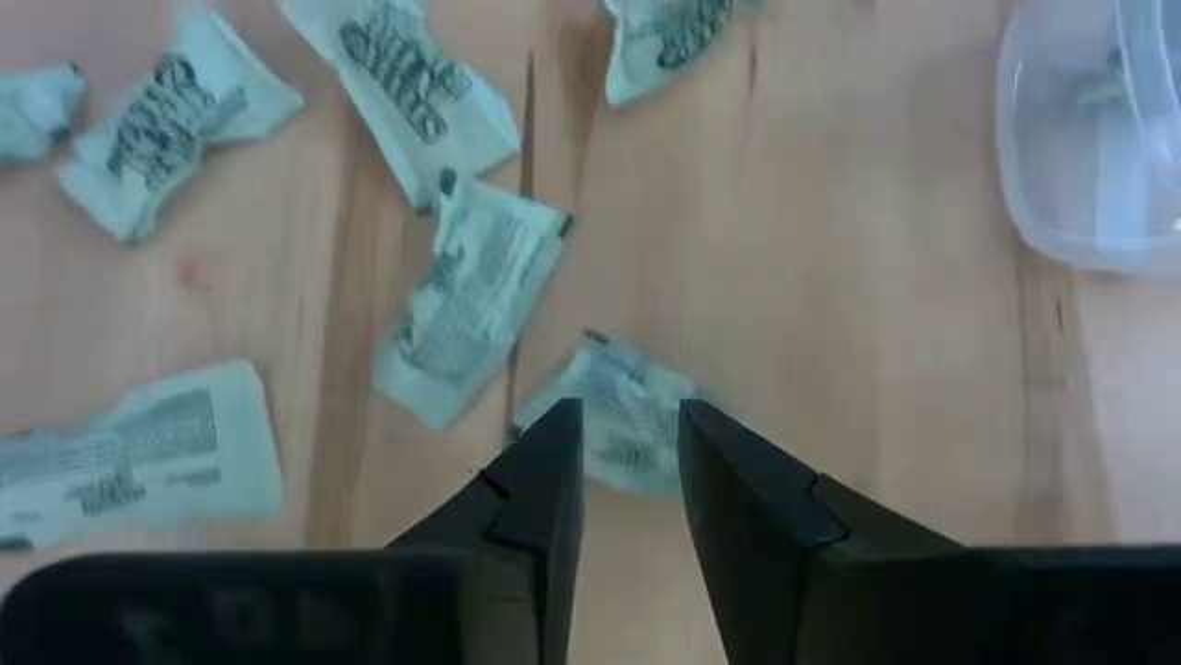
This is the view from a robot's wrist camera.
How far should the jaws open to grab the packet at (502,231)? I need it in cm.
2.4 centimetres
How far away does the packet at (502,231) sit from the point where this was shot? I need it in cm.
13.8 centimetres
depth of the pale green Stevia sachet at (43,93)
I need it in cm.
13.8 centimetres
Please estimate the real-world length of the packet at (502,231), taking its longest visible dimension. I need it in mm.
55 millimetres
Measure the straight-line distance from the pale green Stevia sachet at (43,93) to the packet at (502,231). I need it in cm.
11.1 centimetres
